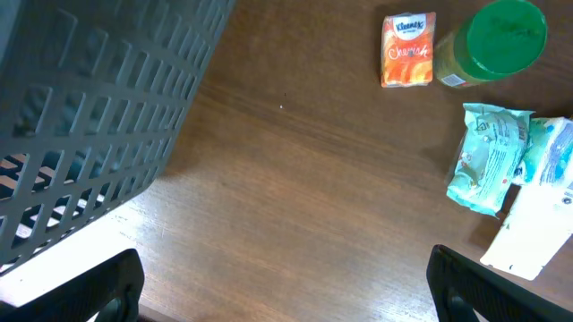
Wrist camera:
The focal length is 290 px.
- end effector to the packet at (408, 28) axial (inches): 11
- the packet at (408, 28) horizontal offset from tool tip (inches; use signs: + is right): +5
